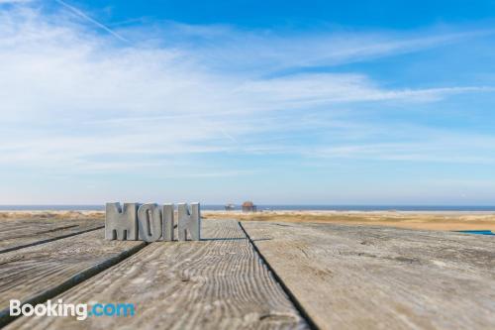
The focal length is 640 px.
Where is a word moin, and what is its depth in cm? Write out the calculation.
Position in the image: (151, 222)
Edges: (105, 221), (200, 222)
Span in pixels = √((200 - 105)² + (222 - 221)²) = 95 px
Physical span ≈ 14.0 cm
Depth = focal length × physical span / span in pixels = 640 × 14.0 / 95 = 94.3 cm
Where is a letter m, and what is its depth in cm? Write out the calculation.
Position in the image: (121, 222)
Edges: (121, 240), (124, 203)
Span in pixels = √((124 - 121)² + (240 - 203)²) = 37 px
Physical span ≈ 5.4 cm
Depth = focal length × physical span / span in pixels = 640 × 5.4 / 37 = 93.4 cm
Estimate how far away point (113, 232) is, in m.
0.942
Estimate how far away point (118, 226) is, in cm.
94.4
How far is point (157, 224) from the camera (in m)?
0.938
